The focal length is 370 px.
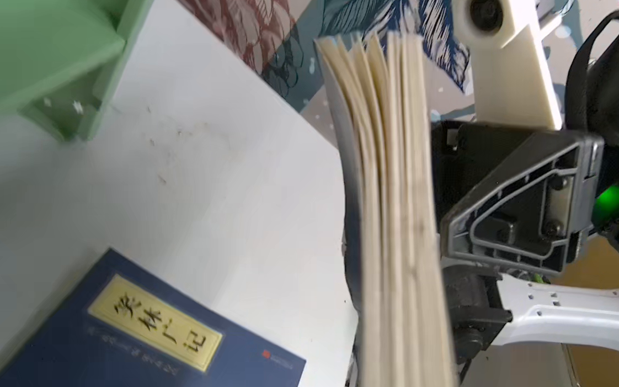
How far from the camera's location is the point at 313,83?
64.4 cm

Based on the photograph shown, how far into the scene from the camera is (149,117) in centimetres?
43.6

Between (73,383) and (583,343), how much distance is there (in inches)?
18.29

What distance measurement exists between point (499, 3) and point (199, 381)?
1.023 feet

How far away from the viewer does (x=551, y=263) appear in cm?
16.2

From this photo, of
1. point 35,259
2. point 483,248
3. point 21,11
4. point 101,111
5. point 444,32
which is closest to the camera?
point 483,248

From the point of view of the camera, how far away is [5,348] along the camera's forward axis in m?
0.273

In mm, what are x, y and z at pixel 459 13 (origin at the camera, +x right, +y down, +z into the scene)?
(79, -88, 186)

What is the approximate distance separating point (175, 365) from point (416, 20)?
0.490m

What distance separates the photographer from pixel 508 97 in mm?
188

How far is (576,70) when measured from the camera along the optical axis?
0.217 meters

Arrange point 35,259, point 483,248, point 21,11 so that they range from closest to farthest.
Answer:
point 483,248 < point 21,11 < point 35,259

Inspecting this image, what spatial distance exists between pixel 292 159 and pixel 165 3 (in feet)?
0.823

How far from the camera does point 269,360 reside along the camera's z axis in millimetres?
337

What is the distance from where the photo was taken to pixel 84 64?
10.47 inches

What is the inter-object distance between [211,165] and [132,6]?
19.0 cm

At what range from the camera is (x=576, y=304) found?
0.362m

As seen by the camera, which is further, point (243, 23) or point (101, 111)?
point (243, 23)

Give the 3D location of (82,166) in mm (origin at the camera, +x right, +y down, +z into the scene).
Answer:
(-187, -20, 366)

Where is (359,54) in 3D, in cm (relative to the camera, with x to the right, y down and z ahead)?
(1.3, -3.3, 9.5)

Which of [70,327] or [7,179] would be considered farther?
[7,179]

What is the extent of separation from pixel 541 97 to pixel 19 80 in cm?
27.3

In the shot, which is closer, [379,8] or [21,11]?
[21,11]
